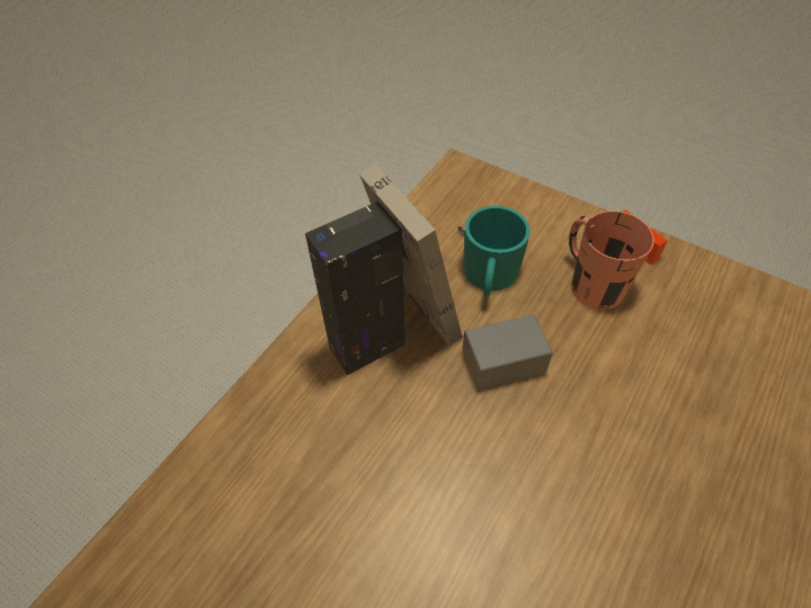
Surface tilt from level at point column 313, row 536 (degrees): 0
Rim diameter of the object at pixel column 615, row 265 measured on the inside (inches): 3
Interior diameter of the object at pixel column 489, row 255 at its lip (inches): 3
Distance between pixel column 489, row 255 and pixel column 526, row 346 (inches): 5
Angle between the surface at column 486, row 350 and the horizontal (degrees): 0
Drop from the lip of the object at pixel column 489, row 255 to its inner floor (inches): 3
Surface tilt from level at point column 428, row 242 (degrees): 89
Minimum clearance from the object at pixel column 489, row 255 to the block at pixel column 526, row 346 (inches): 2
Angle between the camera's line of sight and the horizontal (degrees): 53
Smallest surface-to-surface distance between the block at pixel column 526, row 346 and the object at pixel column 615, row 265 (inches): 4
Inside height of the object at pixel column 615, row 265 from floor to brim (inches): 4
